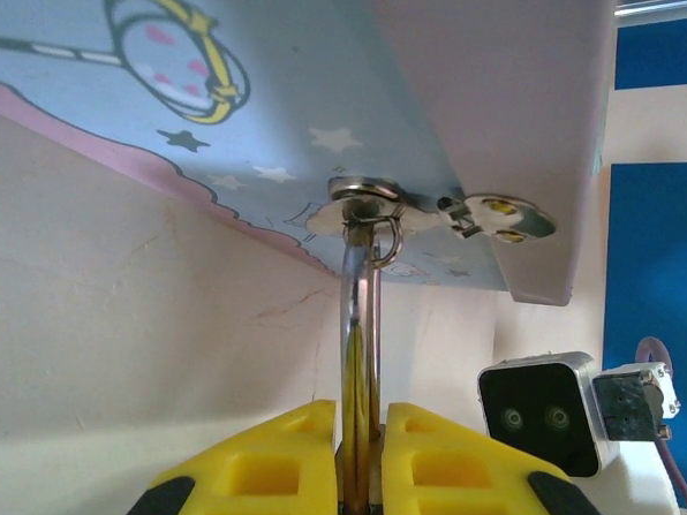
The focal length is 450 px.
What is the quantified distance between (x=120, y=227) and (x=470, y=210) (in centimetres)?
6.1

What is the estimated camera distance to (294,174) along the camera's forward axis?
0.210 feet

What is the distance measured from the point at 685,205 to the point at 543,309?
0.717ft

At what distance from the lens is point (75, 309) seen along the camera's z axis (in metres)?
0.075

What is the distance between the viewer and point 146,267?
0.088 metres

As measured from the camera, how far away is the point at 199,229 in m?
0.099

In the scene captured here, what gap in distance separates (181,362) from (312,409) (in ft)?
0.103

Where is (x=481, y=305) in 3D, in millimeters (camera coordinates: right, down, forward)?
(136, 48, 445)

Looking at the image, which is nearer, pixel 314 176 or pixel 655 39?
pixel 314 176

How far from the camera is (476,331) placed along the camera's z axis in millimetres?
432

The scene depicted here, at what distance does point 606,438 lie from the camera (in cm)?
16.1

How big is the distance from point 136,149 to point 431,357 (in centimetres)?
24.7

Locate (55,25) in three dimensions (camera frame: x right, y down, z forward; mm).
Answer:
(-24, -19, 38)

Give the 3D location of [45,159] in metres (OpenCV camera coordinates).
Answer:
(-0.045, -0.015, 0.069)

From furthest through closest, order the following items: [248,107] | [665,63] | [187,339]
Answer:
[665,63], [187,339], [248,107]

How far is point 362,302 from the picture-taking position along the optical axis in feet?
0.219

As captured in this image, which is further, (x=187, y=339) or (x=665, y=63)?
(x=665, y=63)

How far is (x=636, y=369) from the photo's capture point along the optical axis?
0.167 metres

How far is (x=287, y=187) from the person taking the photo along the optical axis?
71mm

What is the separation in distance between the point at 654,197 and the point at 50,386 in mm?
687

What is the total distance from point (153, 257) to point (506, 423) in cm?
15.1

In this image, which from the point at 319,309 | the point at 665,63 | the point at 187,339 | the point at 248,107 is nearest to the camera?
the point at 248,107
